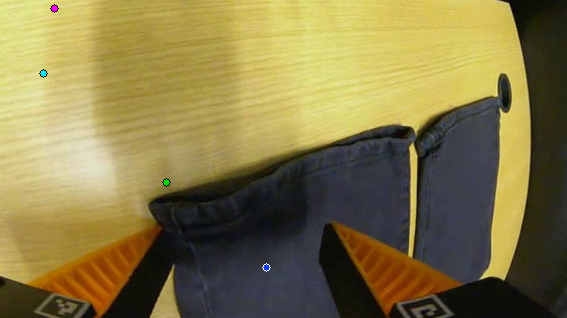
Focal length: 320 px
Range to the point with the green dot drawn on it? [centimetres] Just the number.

15

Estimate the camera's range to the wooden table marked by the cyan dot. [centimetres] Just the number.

11

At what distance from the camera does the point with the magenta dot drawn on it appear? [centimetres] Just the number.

10

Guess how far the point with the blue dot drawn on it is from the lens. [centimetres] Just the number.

18

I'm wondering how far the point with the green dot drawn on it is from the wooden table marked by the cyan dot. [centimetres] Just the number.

8

